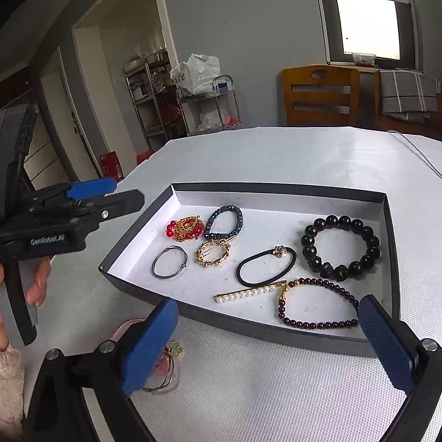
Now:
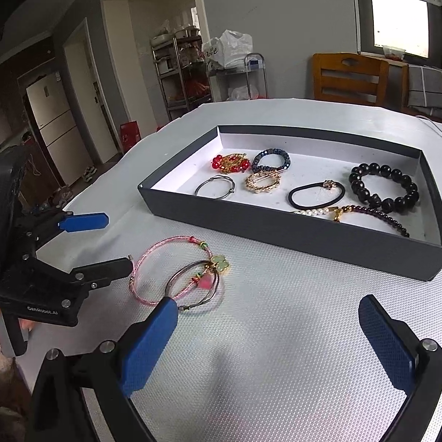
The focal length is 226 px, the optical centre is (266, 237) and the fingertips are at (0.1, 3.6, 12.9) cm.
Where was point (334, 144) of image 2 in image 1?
[290, 197]
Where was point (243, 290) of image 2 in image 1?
[196, 373]
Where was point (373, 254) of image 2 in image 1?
[315, 342]
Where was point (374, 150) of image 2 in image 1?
[332, 199]
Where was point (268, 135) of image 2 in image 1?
[221, 192]
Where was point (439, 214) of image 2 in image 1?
[394, 281]
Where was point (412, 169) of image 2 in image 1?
[376, 214]
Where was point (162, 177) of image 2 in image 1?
[119, 254]
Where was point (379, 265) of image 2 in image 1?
[323, 348]
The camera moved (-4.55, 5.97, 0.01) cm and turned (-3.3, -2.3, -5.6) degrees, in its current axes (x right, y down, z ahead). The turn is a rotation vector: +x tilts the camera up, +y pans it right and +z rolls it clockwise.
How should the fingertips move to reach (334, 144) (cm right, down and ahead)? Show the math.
In image 1: (290, 197)
Lens distortion: too large to triangulate
Depth ~ 26.5 cm
Right of the camera ~ 8.9 cm
Down from the camera ~ -11.9 cm
From the fingertips = (right, down, depth) - fingertips = (8.9, -11.9, 26.5) - (0.1, 3.6, 12.9) = (8.8, -15.5, 13.6) cm
Between the fingers? no
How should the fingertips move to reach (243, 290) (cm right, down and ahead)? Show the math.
In image 1: (196, 373)
Lens distortion: too large to triangulate
Depth ~ 16.5 cm
Right of the camera = (x - centre x) * depth / focal length = (243 - 266) * 16.5 / 226 = -1.7 cm
Down from the camera = (y - centre y) * depth / focal length = (290 - 237) * 16.5 / 226 = 3.9 cm
From the fingertips = (right, down, depth) - fingertips = (-1.7, 3.9, 16.5) - (0.1, 3.6, 12.9) = (-1.8, 0.3, 3.6) cm
Between the fingers? no
